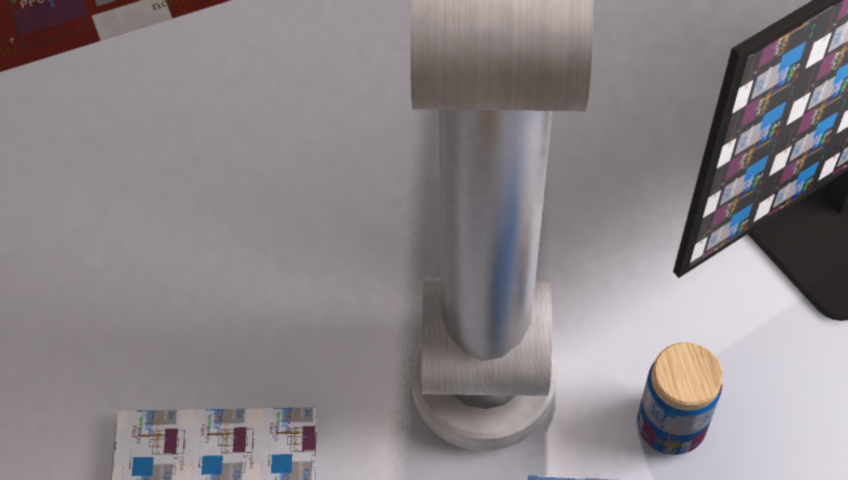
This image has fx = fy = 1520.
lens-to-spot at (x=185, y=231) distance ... 1.48 m
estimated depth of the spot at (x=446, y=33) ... 0.90 m
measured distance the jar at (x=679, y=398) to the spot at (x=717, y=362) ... 0.05 m
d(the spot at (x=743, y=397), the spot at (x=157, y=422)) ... 0.53 m
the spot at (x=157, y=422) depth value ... 1.37 m
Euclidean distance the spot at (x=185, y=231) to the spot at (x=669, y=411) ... 0.51 m
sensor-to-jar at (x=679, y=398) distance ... 1.27 m
